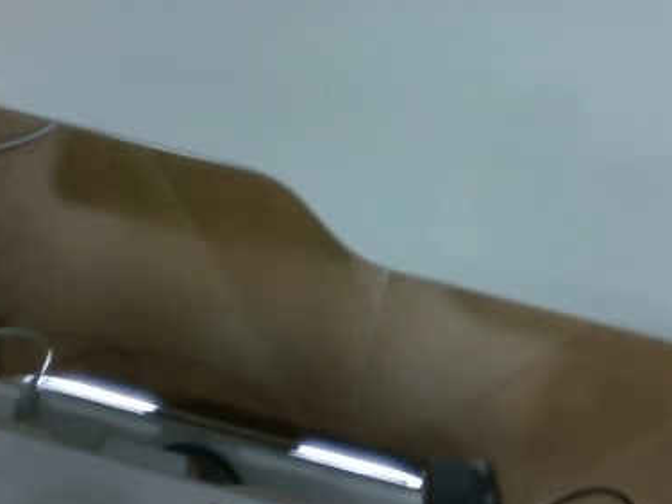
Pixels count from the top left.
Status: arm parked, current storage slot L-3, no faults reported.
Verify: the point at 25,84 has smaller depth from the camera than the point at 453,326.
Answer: yes
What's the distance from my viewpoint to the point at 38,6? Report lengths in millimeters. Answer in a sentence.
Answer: The image puts the point at 38,6 at a depth of 443 mm.
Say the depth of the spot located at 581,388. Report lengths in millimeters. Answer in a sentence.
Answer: Relative to the camera, the spot located at 581,388 sits at a depth of 983 mm.
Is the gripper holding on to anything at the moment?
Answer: Nothing that can be seen
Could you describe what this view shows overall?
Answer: A large, plain pale grey-blue surface with a curved, stepped edge fills the upper part of the view. Below it is a blurry brown area with lighter and darker patches. Along the bottom left is a greyish piece of equipment with two bright white strips, a dark part and some thin curved cables or wires nearby.
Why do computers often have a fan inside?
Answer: A fan moves air over hot parts such as the processor to keep them from overheating.
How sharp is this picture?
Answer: It is quite blurry, with soft edges and little fine detail.
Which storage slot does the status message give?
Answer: L-3
